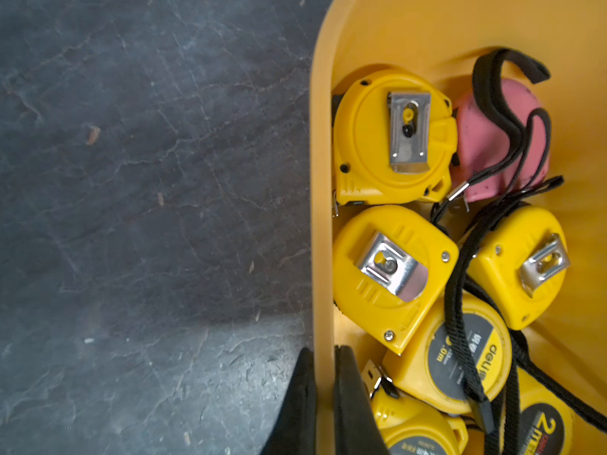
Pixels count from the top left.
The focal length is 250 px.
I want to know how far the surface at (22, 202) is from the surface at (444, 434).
They're about 216 millimetres apart.
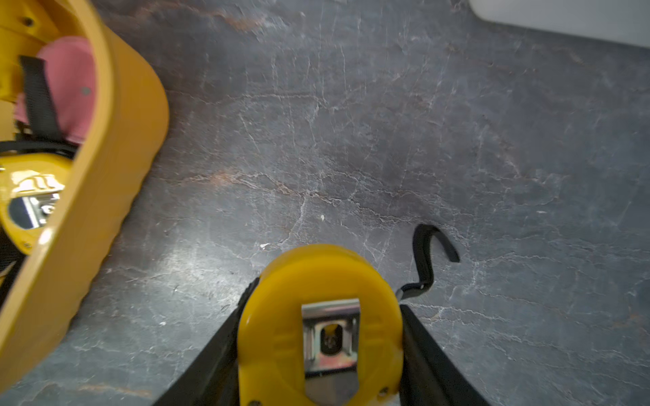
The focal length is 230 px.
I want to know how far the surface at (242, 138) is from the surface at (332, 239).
They're about 96 millimetres apart.
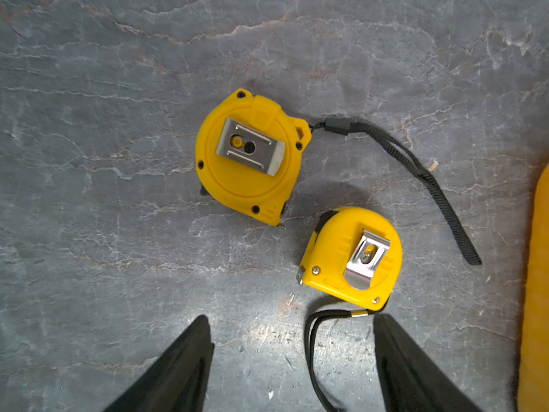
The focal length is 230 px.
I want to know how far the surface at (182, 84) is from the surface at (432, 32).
They're about 175 millimetres apart.
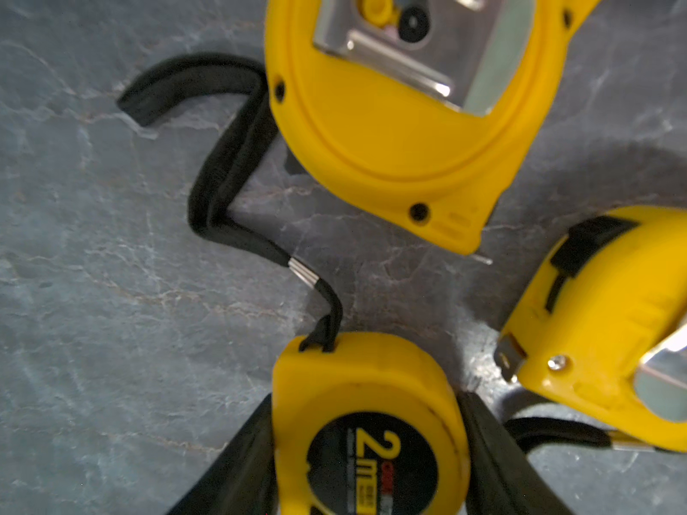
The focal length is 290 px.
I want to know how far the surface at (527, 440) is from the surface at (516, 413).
They're about 9 millimetres apart.
